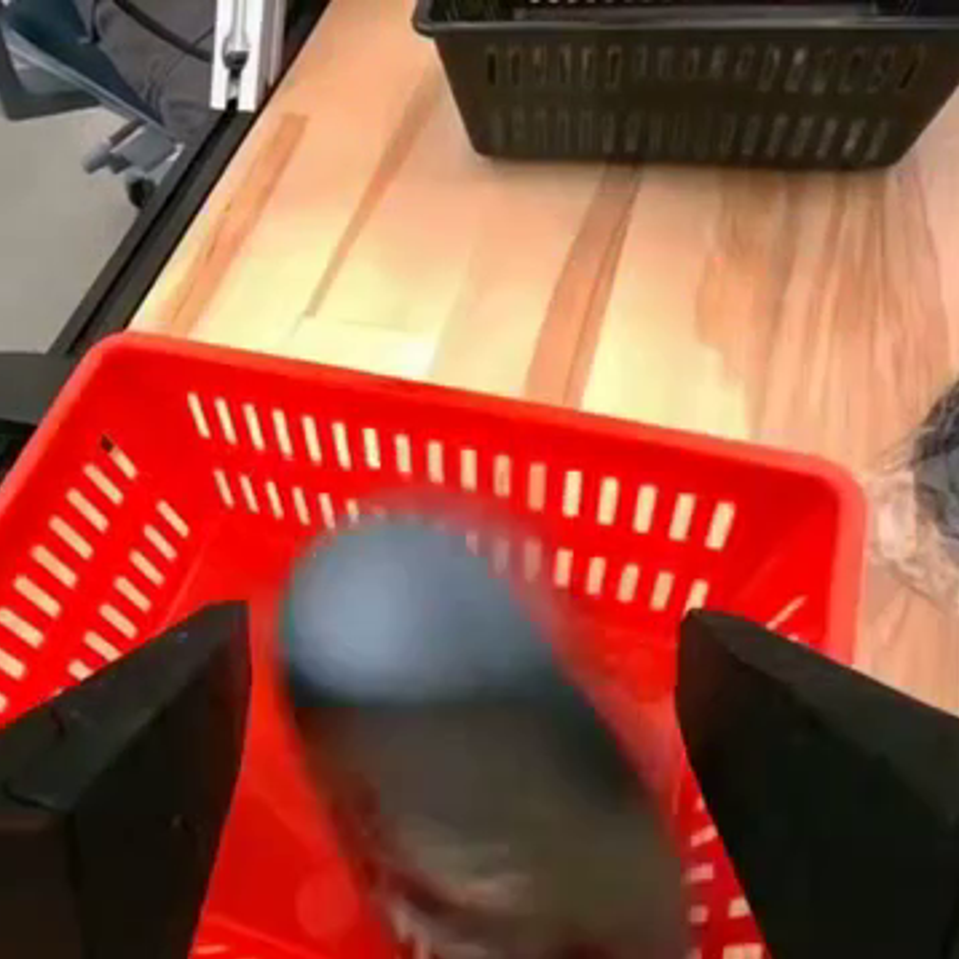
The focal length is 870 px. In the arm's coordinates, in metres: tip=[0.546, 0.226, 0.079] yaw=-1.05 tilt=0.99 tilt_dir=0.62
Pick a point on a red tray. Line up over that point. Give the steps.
Red tray: pixel (210, 454)
Where the gripper would land: (496, 815)
Error right in the picture ≈ -0.058 m
Error up in the picture ≈ 0.075 m
Picture right, in the arm's axes = (cos(yaw), sin(yaw)) = (cos(-1.05), sin(-1.05)) = (0.498, -0.867)
Picture up, in the arm's axes = (-sin(yaw), cos(yaw)) = (0.867, 0.498)
Move = error right × picture right + error up × picture up = -0.058 × (0.498, -0.867) + 0.075 × (0.867, 0.498) = (0.036, 0.088) m
Target = tip + move = (0.546, 0.226) + (0.036, 0.088) = (0.582, 0.314) m
Length of the move = √(0.036² + 0.088²) = 0.095 m
Lined up before moving (within 0.02 m)? 0.095 ≥ 0.02, so no
